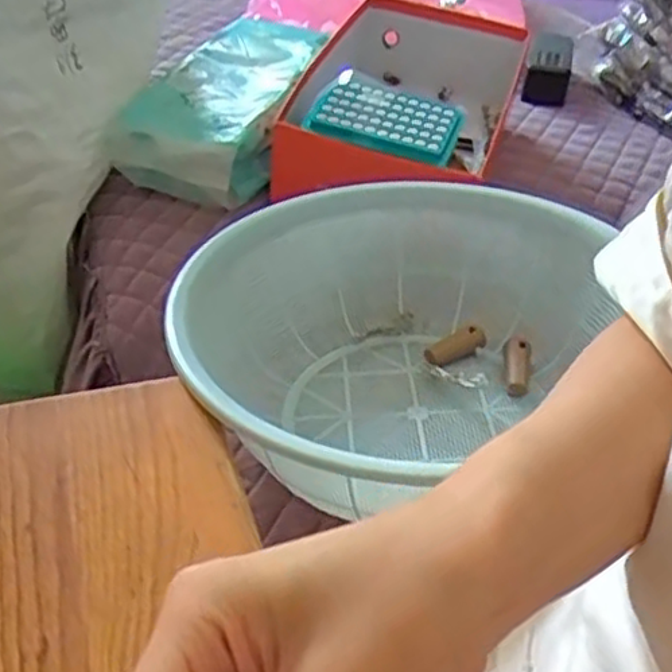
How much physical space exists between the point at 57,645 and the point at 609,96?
911 mm

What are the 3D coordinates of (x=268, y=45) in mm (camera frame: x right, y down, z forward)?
(-69, -300, 843)

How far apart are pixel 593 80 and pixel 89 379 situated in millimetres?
716

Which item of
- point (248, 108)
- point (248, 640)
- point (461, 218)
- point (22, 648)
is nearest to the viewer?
point (248, 640)

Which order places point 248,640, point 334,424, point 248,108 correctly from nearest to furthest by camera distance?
point 248,640, point 334,424, point 248,108

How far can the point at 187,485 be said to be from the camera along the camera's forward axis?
417 mm

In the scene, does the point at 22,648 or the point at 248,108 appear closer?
the point at 22,648

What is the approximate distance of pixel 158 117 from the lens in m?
0.766

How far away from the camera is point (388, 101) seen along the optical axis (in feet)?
2.390

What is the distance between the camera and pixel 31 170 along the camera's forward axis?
70.6 cm

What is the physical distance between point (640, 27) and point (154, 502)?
2.657 ft

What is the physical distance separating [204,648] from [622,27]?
0.963 meters

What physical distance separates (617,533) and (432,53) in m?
0.764

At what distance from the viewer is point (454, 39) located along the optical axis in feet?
3.083

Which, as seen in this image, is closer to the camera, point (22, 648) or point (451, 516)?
point (451, 516)

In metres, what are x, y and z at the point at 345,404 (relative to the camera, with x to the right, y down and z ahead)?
(0.007, 0.051, 0.605)

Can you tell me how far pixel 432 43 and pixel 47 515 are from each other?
2.384 feet

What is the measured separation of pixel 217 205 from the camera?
29.55 inches

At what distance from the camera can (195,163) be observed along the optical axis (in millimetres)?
728

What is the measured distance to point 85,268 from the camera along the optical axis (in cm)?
75.4

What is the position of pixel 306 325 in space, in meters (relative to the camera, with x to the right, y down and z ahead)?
(-0.023, -0.008, 0.646)

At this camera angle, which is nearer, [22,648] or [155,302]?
[22,648]

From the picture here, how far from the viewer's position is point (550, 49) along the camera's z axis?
3.319 feet
